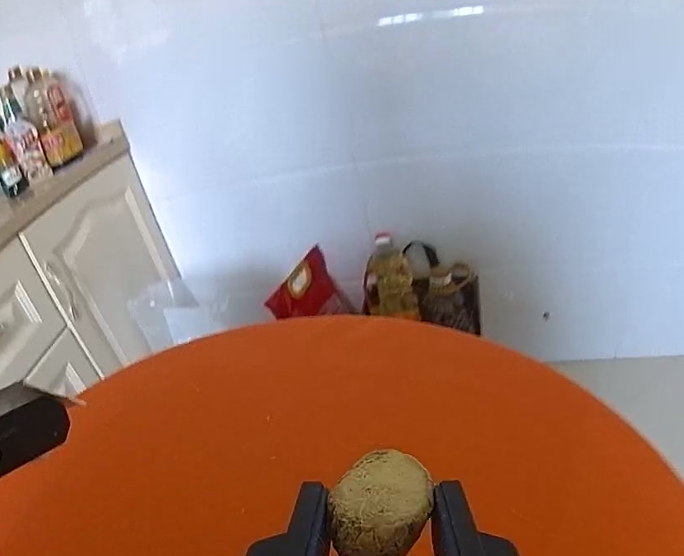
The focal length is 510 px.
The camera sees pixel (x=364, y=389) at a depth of 34.2 cm.
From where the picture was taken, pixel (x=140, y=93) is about 111.3 cm away.
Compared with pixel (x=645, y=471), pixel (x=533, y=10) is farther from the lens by 63.2 cm.
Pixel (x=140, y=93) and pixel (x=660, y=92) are 116.0 cm apart.
